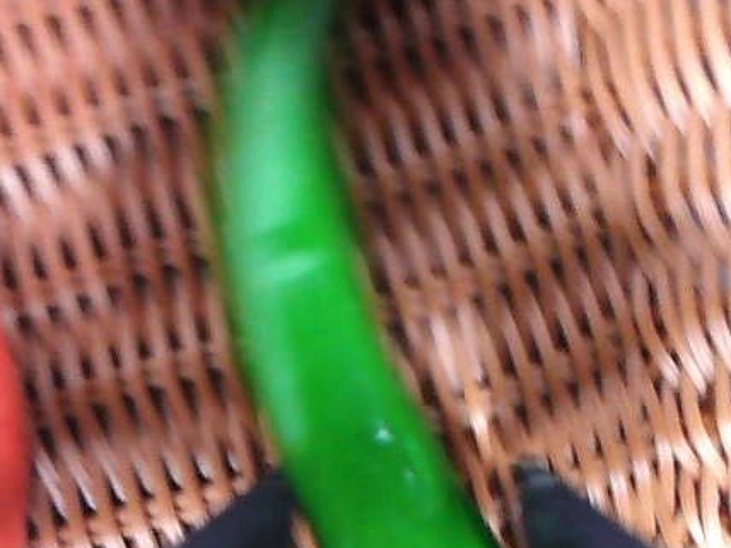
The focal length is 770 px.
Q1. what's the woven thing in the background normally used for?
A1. woven wicker like that is usually used for holding or carrying things.

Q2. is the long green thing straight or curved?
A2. slightly curved

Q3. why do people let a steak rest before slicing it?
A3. resting helps the meat hold on to its juices when you cut it.

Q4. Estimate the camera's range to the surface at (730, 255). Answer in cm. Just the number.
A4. 12.6

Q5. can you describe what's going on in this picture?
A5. a long, shiny green pepper runs down the middle of the view against a brown wicker surface. two dark gripper tips show at the bottom, on either side of it, and part of something red peeks in at the left edge. the shot is a bit blurry.

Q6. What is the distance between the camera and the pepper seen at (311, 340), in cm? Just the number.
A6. 12.1

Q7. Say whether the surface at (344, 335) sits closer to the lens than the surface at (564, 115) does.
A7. yep

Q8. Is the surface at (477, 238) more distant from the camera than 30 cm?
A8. nope

